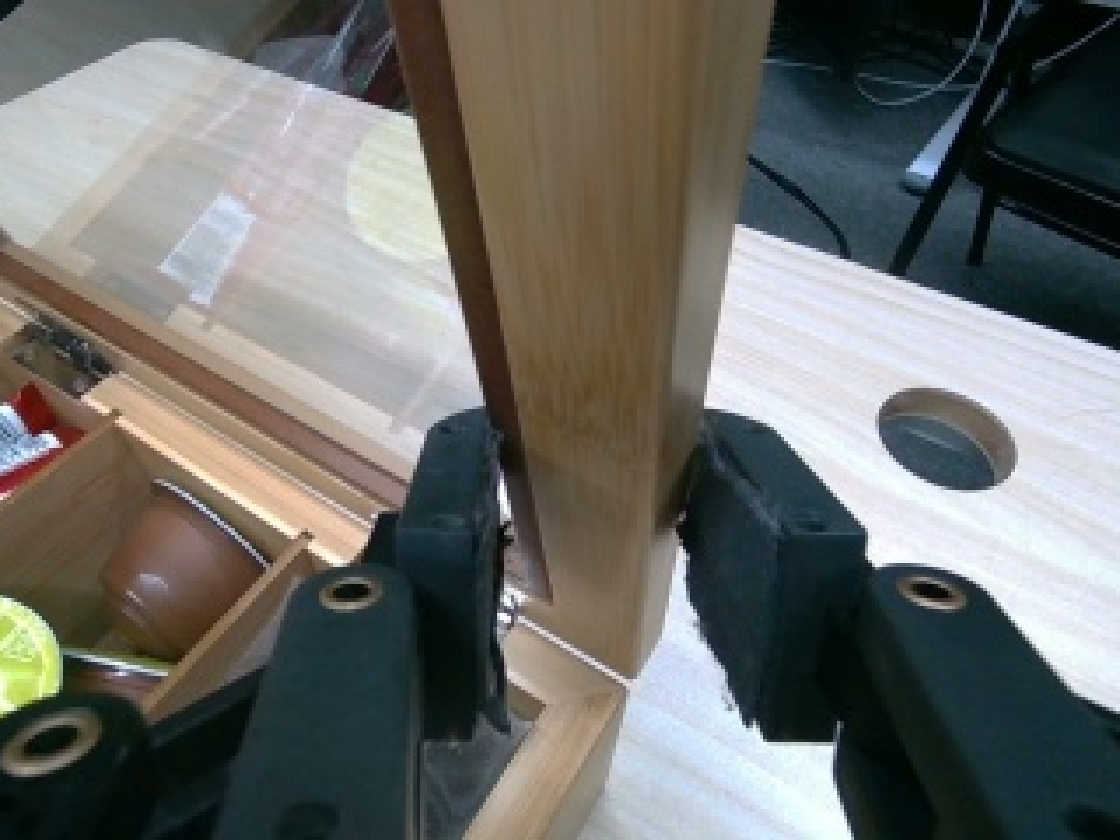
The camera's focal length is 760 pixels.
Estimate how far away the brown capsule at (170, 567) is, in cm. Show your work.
True size ≈ 4.0 cm
Edge pixels: (112, 628), (218, 517)
Size in the image = √((218 - 112)² + (628 - 517)²) = 153 px
Distance from the camera = focal length · true size / size in the image = 760 · 4.0 / 153 = 19.9 cm
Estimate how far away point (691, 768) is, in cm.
21.3
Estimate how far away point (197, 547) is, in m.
0.196
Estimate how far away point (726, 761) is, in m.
0.214
